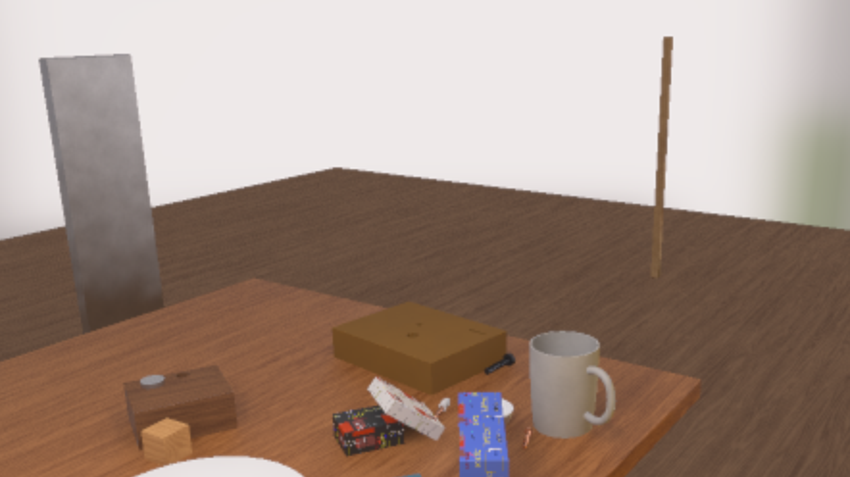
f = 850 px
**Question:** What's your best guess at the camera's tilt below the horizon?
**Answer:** Approximately 15 deg

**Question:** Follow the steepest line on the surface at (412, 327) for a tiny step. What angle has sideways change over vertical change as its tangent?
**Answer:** Approximately 90 deg

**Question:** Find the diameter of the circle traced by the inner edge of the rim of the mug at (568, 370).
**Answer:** Approximately 3 inches

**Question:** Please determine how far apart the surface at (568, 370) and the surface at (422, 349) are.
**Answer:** Approximately 10 inches

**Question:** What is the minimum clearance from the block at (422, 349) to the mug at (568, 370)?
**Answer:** Approximately 6 inches

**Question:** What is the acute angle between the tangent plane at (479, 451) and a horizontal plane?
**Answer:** Approximately 1 deg

